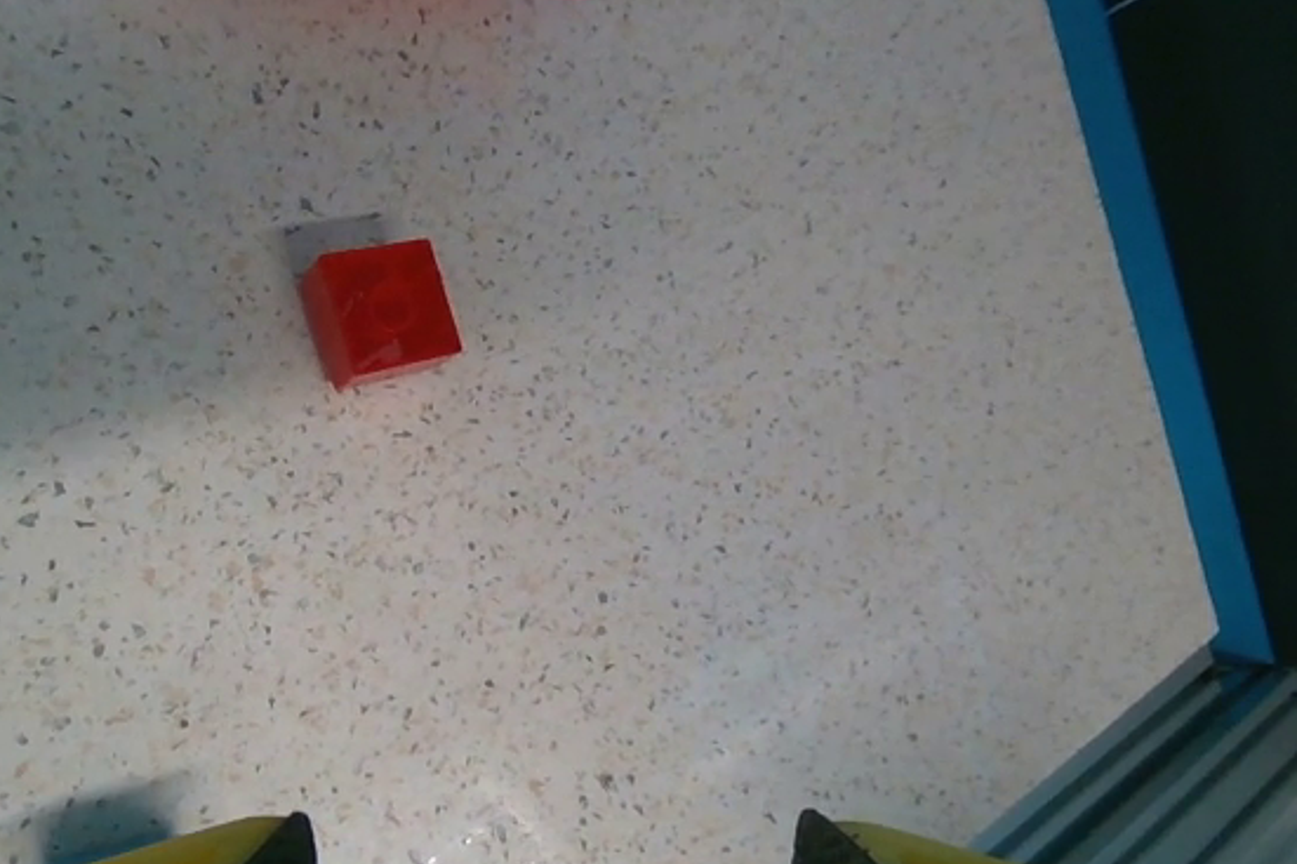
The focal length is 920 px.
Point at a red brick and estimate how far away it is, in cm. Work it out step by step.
Position in the image: (382, 311)
Endpoints: (311, 329), (444, 289)
Size in pixels = √((444 - 311)² + (329 - 289)²) = 139 px
Physical size ≈ 3.7 cm
Depth = focal length · physical size / size in pixels = 920 · 3.7 / 139 = 24.5 cm
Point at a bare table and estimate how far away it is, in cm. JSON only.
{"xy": [780, 556], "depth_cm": 32.7}
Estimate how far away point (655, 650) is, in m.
0.298
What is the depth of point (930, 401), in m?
0.372
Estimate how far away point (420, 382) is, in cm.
26.5
